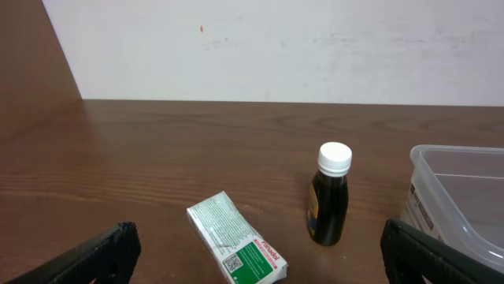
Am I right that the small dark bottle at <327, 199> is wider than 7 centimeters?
no

